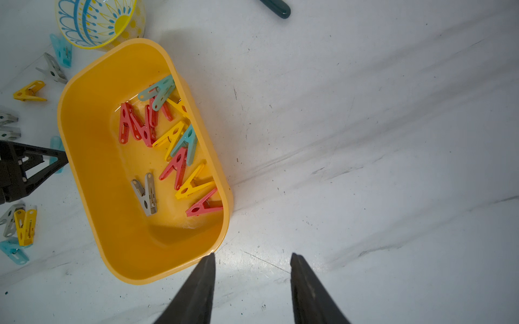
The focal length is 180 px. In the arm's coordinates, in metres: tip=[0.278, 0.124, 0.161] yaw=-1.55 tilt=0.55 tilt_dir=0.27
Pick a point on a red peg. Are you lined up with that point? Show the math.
Red peg: pixel (127, 109)
Spot straight below the gripper: (272, 211)
Gap right in the picture ≈ -0.210 m
Gap up in the picture ≈ 0.131 m
Picture right, in the arm's axes = (cos(yaw), sin(yaw)) = (cos(-1.55), sin(-1.55)) = (0.021, -1.000)
Picture up, in the arm's axes = (-sin(yaw), cos(yaw)) = (1.000, 0.021)
Move = gap right × picture right + gap up × picture up = -0.210 × (0.021, -1.000) + 0.131 × (1.000, 0.021) = (0.127, 0.213) m
Target = tip + move = (0.278, 0.124) + (0.127, 0.213) = (0.405, 0.337) m
Distance to move = √(0.127² + 0.213²) = 0.248 m
Lined up (within 0.02 m)? 0.248 ≥ 0.02, so no
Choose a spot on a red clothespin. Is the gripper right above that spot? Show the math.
Red clothespin: pixel (200, 208)
Spot straight below the gripper: (272, 211)
Gap right in the picture ≈ -0.093 m
Gap up in the picture ≈ 0.002 m
Picture right, in the arm's axes = (cos(yaw), sin(yaw)) = (cos(-1.55), sin(-1.55)) = (0.021, -1.000)
Picture up, in the arm's axes = (-sin(yaw), cos(yaw)) = (1.000, 0.021)
Move = gap right × picture right + gap up × picture up = -0.093 × (0.021, -1.000) + 0.002 × (1.000, 0.021) = (0.000, 0.093) m
Target = tip + move = (0.278, 0.124) + (0.000, 0.093) = (0.278, 0.217) m
Distance to move = √(0.000² + 0.093²) = 0.093 m
Lined up (within 0.02 m)? 0.093 ≥ 0.02, so no
